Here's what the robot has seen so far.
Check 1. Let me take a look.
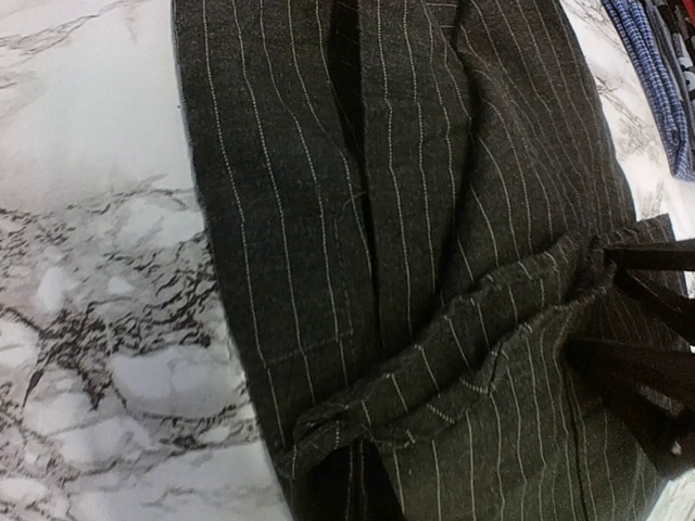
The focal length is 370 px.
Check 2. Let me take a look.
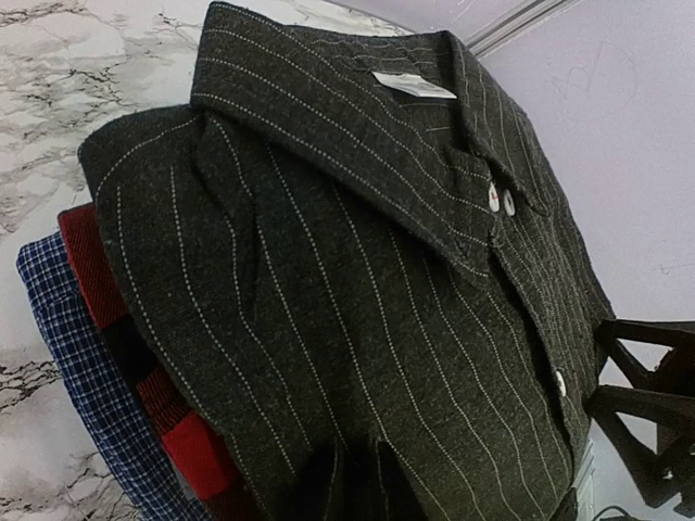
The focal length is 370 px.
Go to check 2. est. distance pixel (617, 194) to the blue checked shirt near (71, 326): 61.3 cm
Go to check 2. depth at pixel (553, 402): 12.4 cm
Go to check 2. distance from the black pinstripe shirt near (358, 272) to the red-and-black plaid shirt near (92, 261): 7.8 cm
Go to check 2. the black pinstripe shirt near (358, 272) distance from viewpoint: 8.7 cm
